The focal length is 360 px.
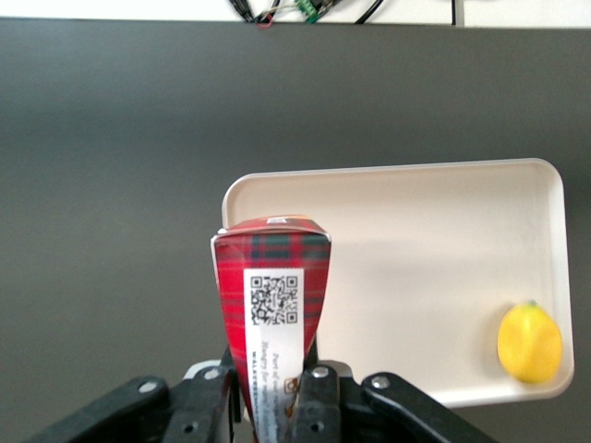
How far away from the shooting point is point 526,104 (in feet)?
1.338

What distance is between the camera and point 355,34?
0.395 m

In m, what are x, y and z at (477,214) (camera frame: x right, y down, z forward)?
(0.203, -0.013, 0.403)

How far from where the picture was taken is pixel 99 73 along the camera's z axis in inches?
14.85

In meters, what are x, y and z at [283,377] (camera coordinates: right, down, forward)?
(-0.005, 0.050, 0.119)

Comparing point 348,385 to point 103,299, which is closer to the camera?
point 348,385

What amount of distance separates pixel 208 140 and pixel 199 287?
0.519ft

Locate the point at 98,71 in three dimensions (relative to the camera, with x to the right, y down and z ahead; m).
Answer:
(-0.212, -0.164, 0.377)

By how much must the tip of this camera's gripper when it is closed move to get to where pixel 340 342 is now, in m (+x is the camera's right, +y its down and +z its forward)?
(0.059, 0.076, 0.231)

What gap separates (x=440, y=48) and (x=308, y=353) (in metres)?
0.399

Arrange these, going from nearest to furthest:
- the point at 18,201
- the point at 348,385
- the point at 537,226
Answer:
the point at 348,385 → the point at 18,201 → the point at 537,226

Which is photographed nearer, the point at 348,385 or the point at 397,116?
the point at 348,385

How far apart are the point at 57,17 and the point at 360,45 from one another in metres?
0.323

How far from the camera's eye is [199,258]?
0.385 m

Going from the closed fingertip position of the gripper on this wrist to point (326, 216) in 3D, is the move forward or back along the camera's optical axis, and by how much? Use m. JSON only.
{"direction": "forward", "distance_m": 0.228}

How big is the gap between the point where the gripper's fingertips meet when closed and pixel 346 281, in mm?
240

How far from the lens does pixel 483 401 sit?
401 mm

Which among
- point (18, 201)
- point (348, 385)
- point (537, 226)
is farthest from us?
point (537, 226)

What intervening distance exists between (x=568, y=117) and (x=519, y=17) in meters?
0.127

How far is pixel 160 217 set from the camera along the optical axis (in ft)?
1.254

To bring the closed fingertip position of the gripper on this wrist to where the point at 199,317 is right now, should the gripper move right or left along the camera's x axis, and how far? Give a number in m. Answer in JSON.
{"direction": "left", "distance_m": 0.095}

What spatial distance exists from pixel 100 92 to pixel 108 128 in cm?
3.9

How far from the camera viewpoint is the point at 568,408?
413 millimetres

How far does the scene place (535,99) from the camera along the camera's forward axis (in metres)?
0.408

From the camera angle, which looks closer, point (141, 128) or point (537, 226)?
point (141, 128)

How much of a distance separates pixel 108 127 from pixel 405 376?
1.384 feet

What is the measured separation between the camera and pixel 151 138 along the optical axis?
381mm
